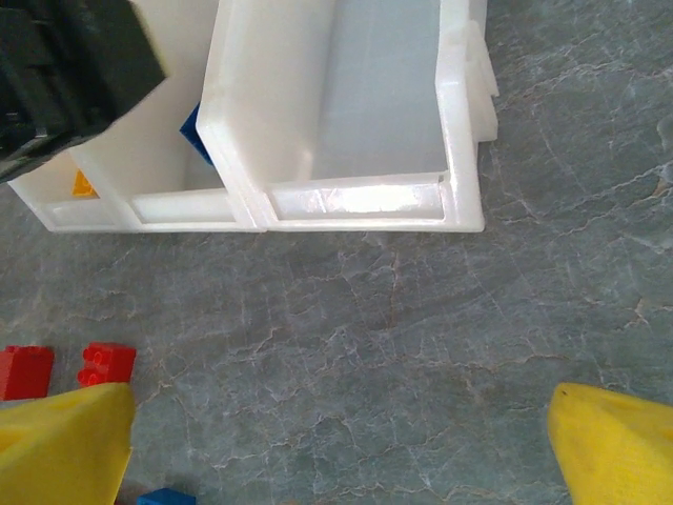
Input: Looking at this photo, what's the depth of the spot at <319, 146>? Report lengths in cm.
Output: 26.0
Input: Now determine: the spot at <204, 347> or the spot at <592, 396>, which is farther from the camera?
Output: spot at <204, 347>
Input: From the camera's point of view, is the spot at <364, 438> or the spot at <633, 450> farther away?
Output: spot at <364, 438>
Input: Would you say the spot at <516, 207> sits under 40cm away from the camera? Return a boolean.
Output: True
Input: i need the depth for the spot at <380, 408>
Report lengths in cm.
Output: 20.9
